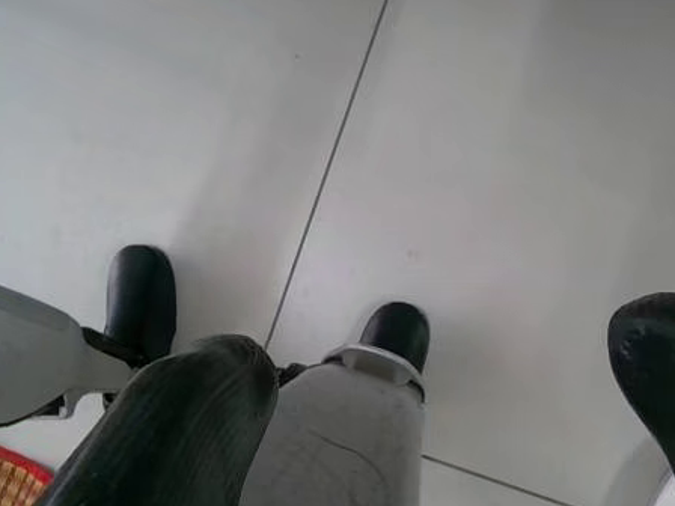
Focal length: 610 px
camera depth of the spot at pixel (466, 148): 60.5 cm
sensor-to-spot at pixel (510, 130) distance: 60.0 cm
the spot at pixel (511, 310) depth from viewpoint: 58.7 cm
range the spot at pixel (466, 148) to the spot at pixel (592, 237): 15.3 cm
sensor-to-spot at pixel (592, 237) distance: 58.1 cm
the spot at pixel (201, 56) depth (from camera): 65.1 cm
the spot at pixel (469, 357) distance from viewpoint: 58.8 cm
